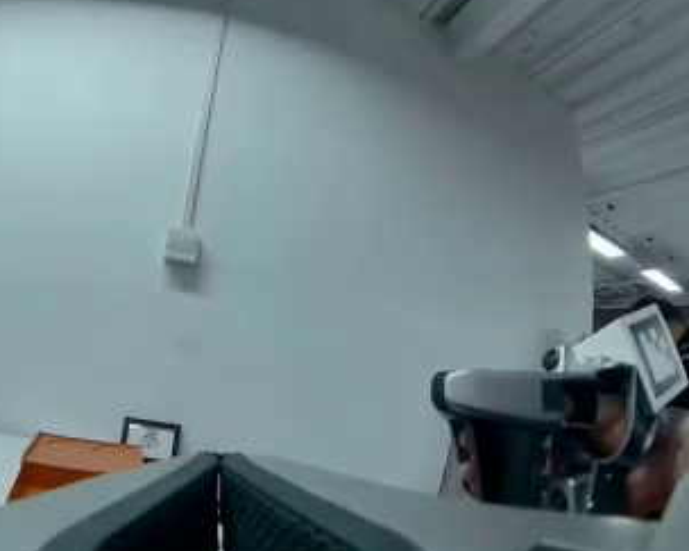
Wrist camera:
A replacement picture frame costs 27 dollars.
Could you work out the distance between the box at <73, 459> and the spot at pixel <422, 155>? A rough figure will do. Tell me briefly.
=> About 1391 mm, straight-line.
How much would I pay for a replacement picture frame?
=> A replacement picture frame costs 27 dollars.
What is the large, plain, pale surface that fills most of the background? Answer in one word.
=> Wall
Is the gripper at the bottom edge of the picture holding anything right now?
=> No, it doesn't appear to be holding anything.
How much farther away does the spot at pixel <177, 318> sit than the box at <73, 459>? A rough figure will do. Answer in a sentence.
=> Depth difference is 341 mm.
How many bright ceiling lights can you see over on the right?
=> There are two bright ceiling lights.
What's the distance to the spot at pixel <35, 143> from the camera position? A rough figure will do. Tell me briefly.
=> 656 mm or so.
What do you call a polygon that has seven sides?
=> A heptagon
